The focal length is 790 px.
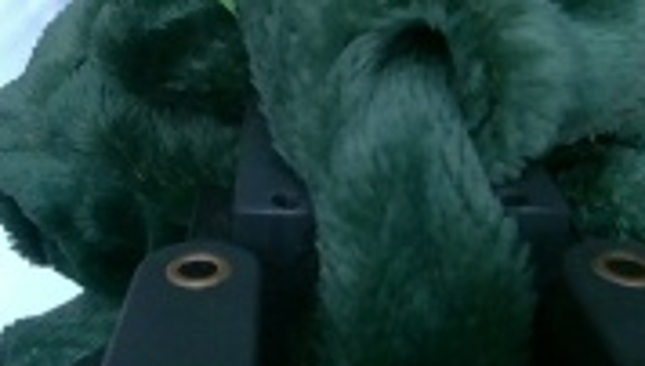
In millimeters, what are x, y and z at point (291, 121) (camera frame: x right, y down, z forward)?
(-4, -7, 89)

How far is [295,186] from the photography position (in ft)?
0.292

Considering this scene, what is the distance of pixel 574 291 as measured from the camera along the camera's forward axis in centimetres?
7.4

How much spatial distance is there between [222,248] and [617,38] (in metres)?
0.049

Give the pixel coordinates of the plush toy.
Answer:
(425, 30)

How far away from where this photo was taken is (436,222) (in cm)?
7.7

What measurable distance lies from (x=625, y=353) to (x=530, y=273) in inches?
0.63

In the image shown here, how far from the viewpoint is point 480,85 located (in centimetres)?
8.1

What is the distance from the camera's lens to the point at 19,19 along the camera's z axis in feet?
1.130

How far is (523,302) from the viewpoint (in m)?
0.079

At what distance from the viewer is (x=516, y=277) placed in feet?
0.257

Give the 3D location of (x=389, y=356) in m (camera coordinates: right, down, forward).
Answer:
(0.006, 0.016, 0.078)

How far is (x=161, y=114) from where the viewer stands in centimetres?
12.7
